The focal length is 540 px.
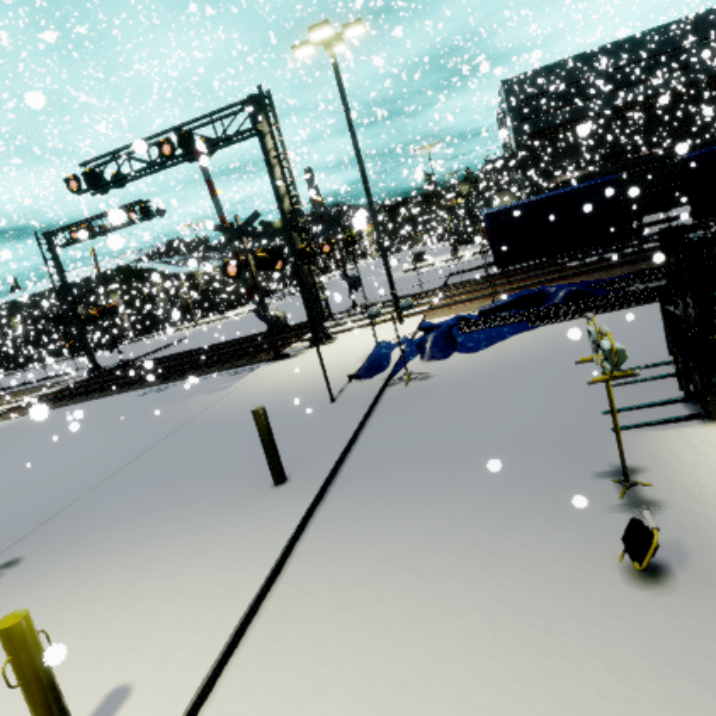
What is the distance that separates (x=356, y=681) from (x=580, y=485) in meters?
3.26

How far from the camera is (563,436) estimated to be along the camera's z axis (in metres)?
7.40

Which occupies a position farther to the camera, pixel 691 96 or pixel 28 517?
pixel 691 96

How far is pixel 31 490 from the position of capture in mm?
12033

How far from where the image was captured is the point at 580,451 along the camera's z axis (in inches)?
269

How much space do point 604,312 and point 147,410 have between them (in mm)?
13905

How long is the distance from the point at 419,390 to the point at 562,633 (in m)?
7.32

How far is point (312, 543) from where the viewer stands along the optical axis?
633 cm

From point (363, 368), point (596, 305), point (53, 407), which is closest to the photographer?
point (363, 368)

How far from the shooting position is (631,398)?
803cm

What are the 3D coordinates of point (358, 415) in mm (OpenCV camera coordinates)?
(-17, 1077, 10175)

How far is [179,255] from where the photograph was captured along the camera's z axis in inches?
2688

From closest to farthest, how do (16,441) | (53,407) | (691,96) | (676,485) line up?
(676,485)
(16,441)
(53,407)
(691,96)

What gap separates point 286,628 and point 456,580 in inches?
62.9

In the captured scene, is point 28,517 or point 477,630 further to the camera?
point 28,517

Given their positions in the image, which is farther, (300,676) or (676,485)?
(676,485)

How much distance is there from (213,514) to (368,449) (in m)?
2.60

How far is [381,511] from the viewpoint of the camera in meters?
6.65

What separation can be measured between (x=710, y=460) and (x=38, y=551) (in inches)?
345

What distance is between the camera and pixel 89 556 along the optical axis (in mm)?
7181

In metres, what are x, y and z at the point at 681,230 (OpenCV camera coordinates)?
(4.57, -1.81, 7.85)

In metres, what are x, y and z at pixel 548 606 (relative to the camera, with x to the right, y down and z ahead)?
(1.50, 1.97, 4.42)

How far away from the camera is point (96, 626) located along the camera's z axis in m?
5.52
